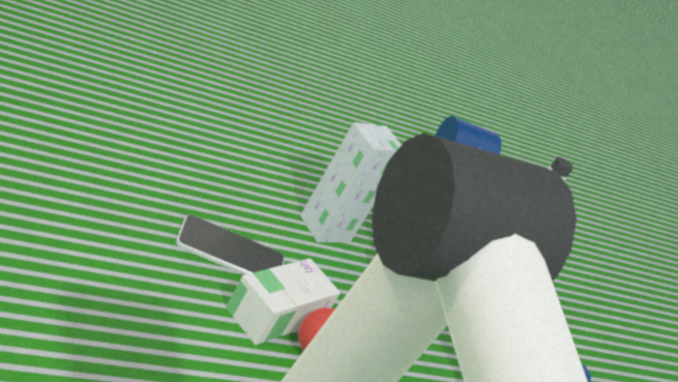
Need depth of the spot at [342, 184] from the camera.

133.3 centimeters

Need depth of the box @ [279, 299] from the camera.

112.2 centimeters

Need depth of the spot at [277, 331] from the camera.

114.5 centimeters

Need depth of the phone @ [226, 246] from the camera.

124.7 centimeters

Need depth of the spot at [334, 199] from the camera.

134.6 centimeters

